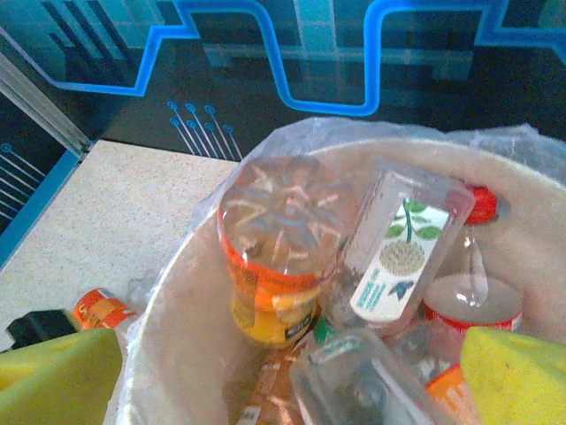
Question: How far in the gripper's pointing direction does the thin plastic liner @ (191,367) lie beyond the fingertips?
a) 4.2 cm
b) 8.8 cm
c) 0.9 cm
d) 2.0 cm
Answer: b)

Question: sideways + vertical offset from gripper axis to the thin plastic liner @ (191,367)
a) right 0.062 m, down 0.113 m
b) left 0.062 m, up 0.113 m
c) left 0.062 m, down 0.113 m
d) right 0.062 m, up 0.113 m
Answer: c)

